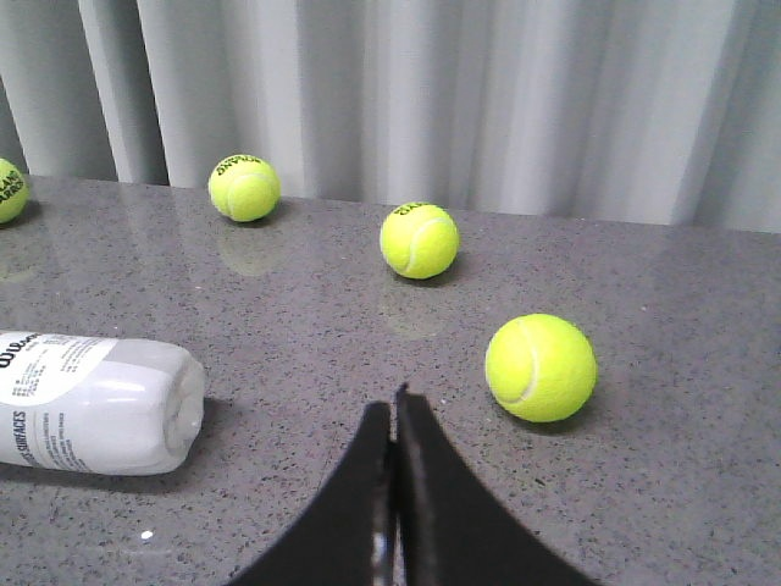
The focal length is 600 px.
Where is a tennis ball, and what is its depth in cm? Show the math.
Position in the image: (541, 363)
Edge pixels: (486, 368), (596, 368)
Size in the image = 596 − 486 = 110 px
Real size ≈ 6.5 cm
Distance from the camera = focal length × real size ÷ size in the image = 600 × 6.5 ÷ 110 = 35.5 cm
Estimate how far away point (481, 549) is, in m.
0.067
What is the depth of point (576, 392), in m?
0.357
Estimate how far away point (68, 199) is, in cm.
65.5
